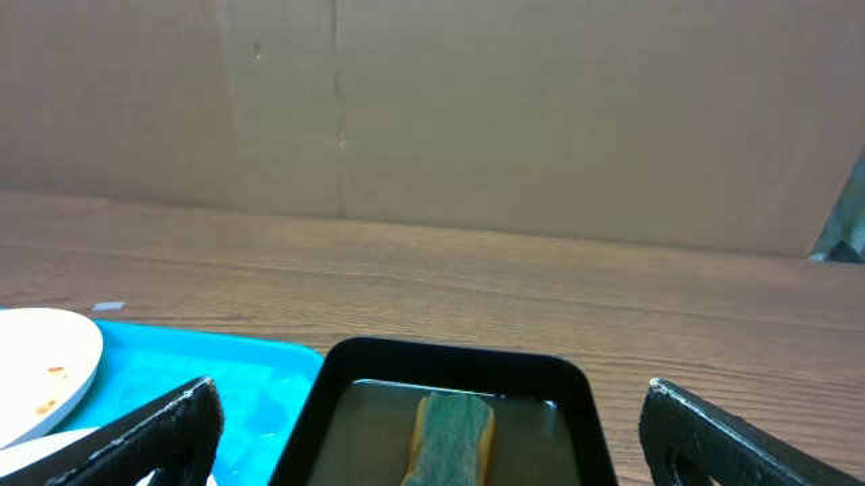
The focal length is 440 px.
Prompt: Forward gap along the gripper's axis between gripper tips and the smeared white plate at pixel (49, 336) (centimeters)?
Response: About 21.8 cm

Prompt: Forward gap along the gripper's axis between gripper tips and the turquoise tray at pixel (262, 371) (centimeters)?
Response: About 20.6 cm

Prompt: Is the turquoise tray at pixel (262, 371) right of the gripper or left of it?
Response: Left

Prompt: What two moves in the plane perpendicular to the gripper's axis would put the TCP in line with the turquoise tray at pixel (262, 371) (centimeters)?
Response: Left by 13.6 cm, then down by 17.3 cm

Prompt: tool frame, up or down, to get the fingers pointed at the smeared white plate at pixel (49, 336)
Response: Down

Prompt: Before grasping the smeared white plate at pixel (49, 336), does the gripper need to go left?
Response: Yes

